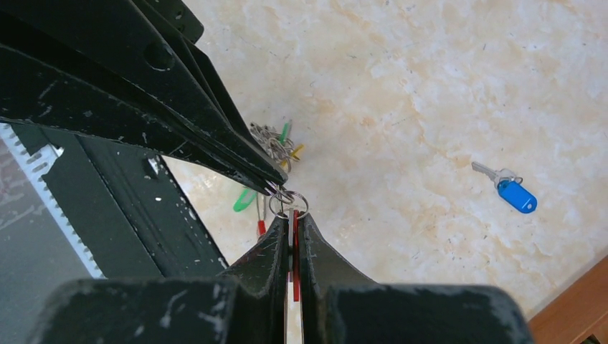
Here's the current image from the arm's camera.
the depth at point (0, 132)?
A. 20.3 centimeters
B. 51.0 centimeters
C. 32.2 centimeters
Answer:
C.
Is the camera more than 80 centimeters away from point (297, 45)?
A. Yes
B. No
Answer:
B.
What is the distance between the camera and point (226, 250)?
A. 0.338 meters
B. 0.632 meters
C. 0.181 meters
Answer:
A.
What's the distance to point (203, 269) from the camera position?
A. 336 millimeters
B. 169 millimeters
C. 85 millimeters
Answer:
A.
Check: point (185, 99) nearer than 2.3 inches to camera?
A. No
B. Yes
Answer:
A.
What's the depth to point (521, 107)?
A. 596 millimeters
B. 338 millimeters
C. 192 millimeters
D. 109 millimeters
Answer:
B.
